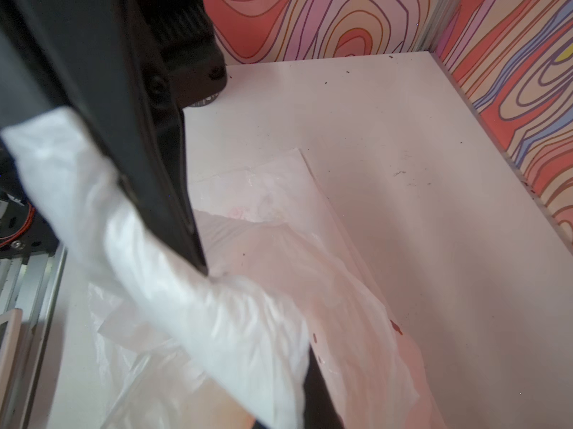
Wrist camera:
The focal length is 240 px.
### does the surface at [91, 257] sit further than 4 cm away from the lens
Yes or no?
Yes

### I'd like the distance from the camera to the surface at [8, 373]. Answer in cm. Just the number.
23.6

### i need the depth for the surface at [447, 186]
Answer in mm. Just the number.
392

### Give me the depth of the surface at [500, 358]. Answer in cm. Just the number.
28.3

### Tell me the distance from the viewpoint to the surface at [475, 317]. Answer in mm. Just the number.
302

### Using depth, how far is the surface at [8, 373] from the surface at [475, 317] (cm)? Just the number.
51.1

